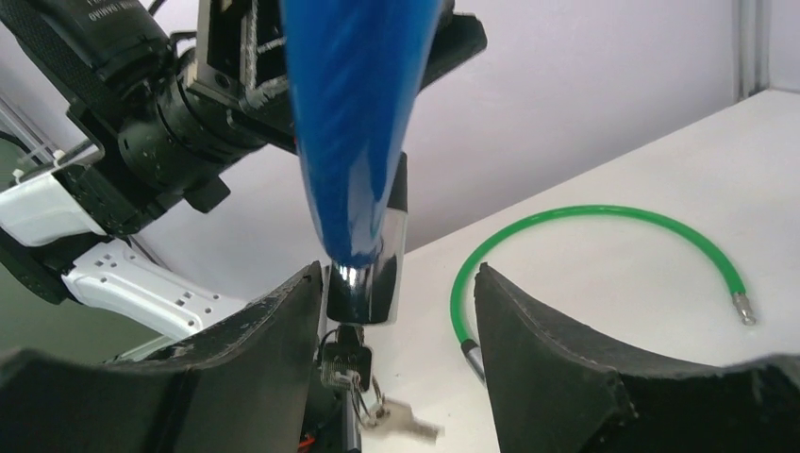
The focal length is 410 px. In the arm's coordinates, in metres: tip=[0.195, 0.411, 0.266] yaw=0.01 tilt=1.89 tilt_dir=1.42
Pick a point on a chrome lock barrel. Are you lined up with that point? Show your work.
Chrome lock barrel: pixel (364, 274)
Going straight down, the gripper lands: below the picture
Gap right in the picture ≈ -0.005 m
Gap up in the picture ≈ -0.017 m, after correcting for the viewing angle (in raw pixels, the point is above the landing spot)
Picture right, in the arm's axes = (cos(yaw), sin(yaw)) = (cos(0.01), sin(0.01)) = (1.000, 0.010)
Picture up, in the arm's axes = (-sin(yaw), cos(yaw)) = (-0.010, 1.000)
Move = gap right * picture right + gap up * picture up = -0.005 * (1.000, 0.010) + (-0.017) * (-0.010, 1.000) = (-0.005, -0.017) m
Target = tip + move = (0.195, 0.411) + (-0.005, -0.017) = (0.190, 0.394) m
Length of the move = sqrt((-0.005)^2 + (-0.017)^2) = 0.018 m
Lined up (within 0.02 m)? 0.018 < 0.02, so yes
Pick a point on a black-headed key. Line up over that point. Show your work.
Black-headed key: pixel (343, 363)
Going straight down, the gripper lands: below the picture
Gap right in the picture ≈ -0.022 m
Gap up in the picture ≈ -0.030 m, after correcting for the viewing angle (in raw pixels, the point is above the landing spot)
Picture right, in the arm's axes = (cos(yaw), sin(yaw)) = (cos(0.01), sin(0.01)) = (1.000, 0.010)
Picture up, in the arm's axes = (-sin(yaw), cos(yaw)) = (-0.010, 1.000)
Move = gap right * picture right + gap up * picture up = -0.022 * (1.000, 0.010) + (-0.030) * (-0.010, 1.000) = (-0.022, -0.030) m
Target = tip + move = (0.195, 0.411) + (-0.022, -0.030) = (0.173, 0.381) m
Length of the move = sqrt((-0.022)^2 + (-0.030)^2) = 0.037 m
Already lined up (within 0.02 m)? 0.037 >= 0.02, so no
